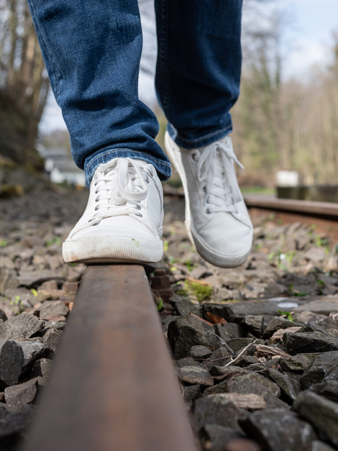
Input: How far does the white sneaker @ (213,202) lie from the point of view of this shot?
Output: 91.4 cm
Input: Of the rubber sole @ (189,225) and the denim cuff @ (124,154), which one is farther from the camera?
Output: The rubber sole
